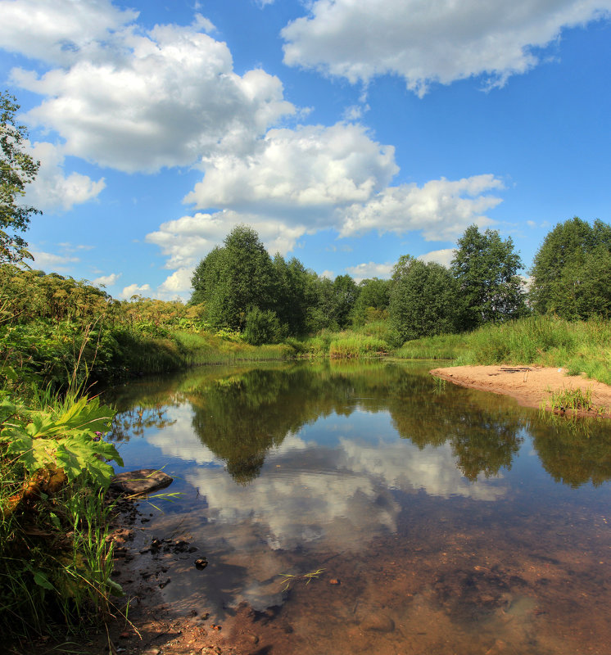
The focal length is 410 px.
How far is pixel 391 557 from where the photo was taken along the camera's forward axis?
3270mm

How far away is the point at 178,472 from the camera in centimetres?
532

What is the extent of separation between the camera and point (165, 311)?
31938mm

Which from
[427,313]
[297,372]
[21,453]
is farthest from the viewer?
[427,313]

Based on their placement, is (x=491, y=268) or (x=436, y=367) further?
(x=491, y=268)

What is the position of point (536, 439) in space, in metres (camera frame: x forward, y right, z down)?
(6.95, 3.90, 1.89)

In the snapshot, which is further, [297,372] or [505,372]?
[297,372]

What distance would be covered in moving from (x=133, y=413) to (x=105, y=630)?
748cm

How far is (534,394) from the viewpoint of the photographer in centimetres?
1083

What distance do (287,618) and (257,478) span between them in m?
2.55

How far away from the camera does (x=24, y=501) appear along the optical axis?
241cm

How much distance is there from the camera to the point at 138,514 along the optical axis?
407 centimetres

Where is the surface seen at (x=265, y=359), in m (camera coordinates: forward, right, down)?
(29.92, -2.89, 2.35)

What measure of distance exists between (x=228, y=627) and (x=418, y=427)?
6.02m

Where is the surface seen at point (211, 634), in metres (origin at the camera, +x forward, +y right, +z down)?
(2.39, -0.54, 1.78)

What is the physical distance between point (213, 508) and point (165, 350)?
18.2m

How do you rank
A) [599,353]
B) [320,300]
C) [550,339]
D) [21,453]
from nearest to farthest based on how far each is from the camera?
1. [21,453]
2. [599,353]
3. [550,339]
4. [320,300]

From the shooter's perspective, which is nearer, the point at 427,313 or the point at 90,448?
the point at 90,448

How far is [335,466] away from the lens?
559 centimetres

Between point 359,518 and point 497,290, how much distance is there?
35.4 meters

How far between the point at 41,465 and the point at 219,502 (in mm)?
2498

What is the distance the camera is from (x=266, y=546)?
3.42m

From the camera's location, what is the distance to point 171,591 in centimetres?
279
